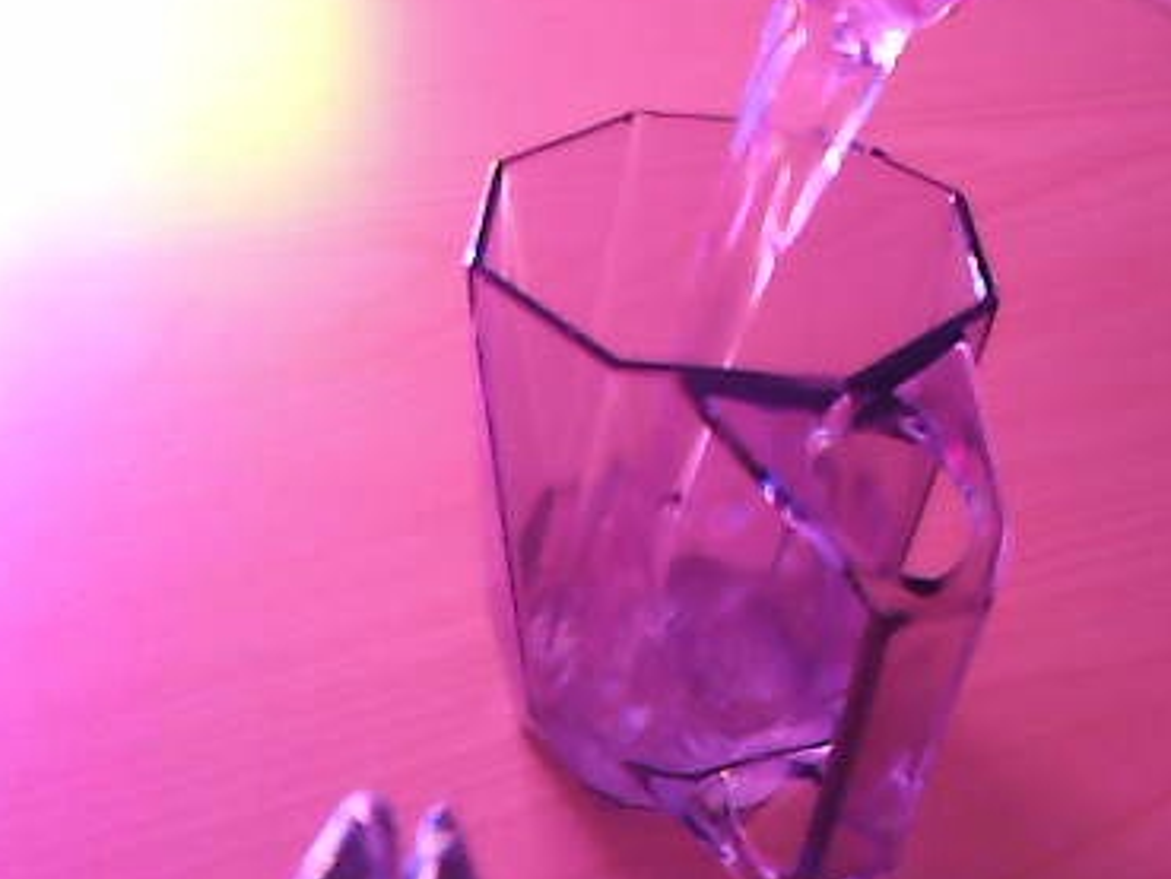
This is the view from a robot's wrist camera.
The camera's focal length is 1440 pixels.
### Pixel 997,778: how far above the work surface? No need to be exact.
It's 0.00 meters up.

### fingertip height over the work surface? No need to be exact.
The tips are 0.13 meters up.

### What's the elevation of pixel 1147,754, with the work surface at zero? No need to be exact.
Its height is 0.00 meters.

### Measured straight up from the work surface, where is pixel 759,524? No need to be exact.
Its height is 0.08 meters.

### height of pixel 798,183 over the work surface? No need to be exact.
It's 0.09 meters up.

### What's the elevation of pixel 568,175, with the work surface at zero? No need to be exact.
It's 0.10 meters up.

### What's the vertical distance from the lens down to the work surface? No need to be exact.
It's 0.22 meters up.

